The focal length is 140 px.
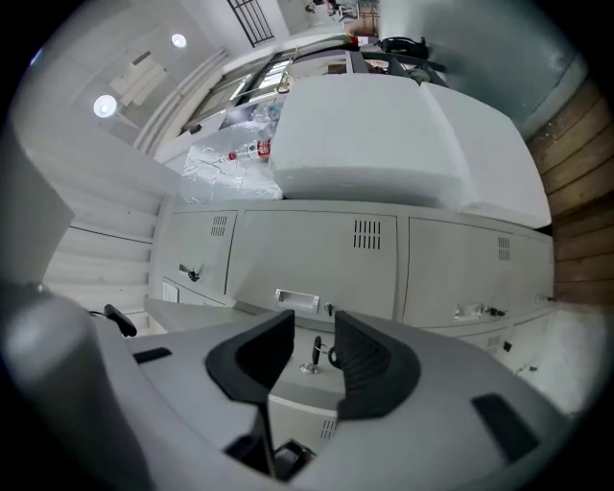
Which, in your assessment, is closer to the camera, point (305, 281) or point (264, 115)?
point (305, 281)

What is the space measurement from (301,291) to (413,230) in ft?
0.987

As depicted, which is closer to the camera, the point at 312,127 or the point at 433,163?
the point at 433,163

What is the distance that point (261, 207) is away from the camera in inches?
15.82

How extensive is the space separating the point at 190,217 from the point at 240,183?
0.265 meters

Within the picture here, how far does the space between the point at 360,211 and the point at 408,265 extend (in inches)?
6.57

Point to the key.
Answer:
(315,353)

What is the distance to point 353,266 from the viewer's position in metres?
0.314

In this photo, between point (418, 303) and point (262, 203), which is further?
point (262, 203)

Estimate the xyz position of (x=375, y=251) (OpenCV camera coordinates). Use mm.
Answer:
(147, 21, 308)

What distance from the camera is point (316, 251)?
34.0cm

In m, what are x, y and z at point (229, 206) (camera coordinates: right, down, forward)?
(-0.264, -0.118, 0.439)

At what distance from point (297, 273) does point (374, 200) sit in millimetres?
284

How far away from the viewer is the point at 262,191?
1.381 ft

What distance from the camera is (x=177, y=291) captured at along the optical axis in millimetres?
456

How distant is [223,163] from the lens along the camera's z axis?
0.510m

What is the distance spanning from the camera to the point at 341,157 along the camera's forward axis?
12.41 inches

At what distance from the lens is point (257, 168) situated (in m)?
0.452
